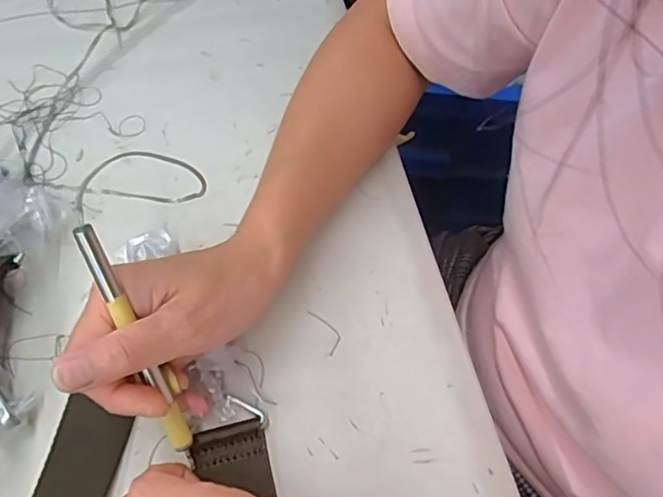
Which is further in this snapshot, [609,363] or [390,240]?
[390,240]

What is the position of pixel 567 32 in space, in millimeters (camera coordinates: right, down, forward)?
(124, -114, 300)

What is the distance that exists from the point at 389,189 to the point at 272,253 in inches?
4.99

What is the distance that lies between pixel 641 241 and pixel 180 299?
8.69 inches

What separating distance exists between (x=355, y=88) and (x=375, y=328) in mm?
159

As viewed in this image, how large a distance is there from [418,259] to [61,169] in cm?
26.6

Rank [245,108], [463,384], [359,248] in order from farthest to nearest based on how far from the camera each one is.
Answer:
[245,108] > [359,248] > [463,384]

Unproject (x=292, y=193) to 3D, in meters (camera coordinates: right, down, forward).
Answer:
(-0.024, -0.034, 0.348)

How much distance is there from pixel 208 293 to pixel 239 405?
0.240ft

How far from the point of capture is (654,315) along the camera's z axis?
264mm

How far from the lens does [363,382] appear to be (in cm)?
33.2

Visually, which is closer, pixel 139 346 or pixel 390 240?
pixel 139 346

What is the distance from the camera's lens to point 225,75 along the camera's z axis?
18.92 inches

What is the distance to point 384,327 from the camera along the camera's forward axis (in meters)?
0.351

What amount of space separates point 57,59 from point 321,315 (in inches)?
12.67

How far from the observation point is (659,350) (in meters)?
0.263

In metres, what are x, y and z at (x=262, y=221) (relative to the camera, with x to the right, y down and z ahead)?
(-0.040, -0.016, 0.336)

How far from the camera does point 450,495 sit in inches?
11.83

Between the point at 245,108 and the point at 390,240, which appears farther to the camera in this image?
the point at 245,108

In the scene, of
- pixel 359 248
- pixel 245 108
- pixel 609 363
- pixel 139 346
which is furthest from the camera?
pixel 245 108

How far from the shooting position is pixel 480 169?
3.157ft

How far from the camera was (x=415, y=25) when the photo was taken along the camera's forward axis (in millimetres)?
375

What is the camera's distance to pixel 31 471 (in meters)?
0.303
